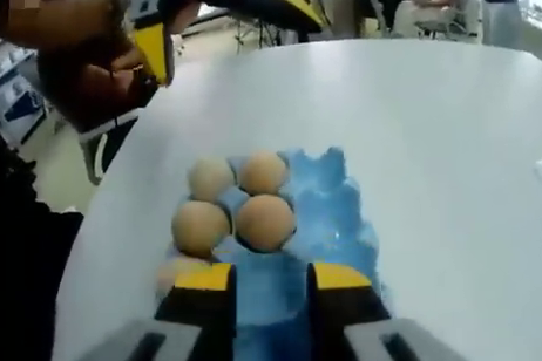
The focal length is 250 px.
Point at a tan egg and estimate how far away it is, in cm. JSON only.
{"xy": [210, 176], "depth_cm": 19.0}
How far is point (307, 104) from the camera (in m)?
0.33
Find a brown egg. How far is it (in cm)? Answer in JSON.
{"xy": [264, 222], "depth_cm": 14.9}
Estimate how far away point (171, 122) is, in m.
0.35
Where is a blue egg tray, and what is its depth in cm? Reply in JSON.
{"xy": [340, 233], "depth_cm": 15.9}
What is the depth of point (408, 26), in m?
1.60
